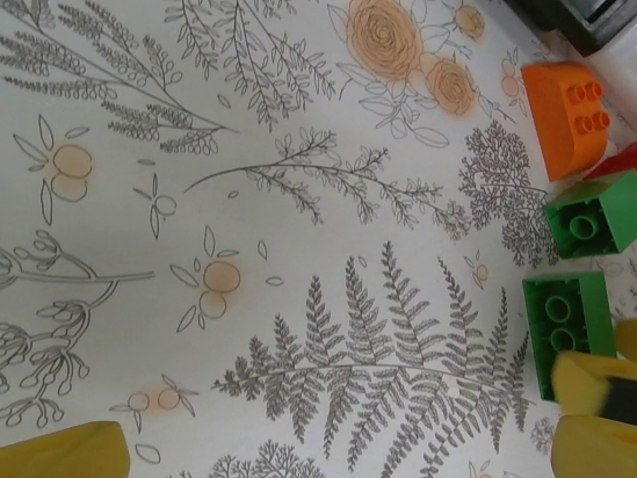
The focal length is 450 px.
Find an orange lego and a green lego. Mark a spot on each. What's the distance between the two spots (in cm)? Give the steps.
Orange lego: pixel (563, 89), depth: about 22.8 cm
Green lego: pixel (567, 308), depth: about 21.3 cm
Difference across the image: about 11.0 cm
Depth difference = 22.8 - 21.3 = 1.5 cm
Total distance = sqrt(difference across the image^2 + depth difference^2) = sqrt(11.0^2 + 1.5^2) = 11.1 cm
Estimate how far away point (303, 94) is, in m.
0.178
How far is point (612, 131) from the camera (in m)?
0.279
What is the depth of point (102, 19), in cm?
14.4
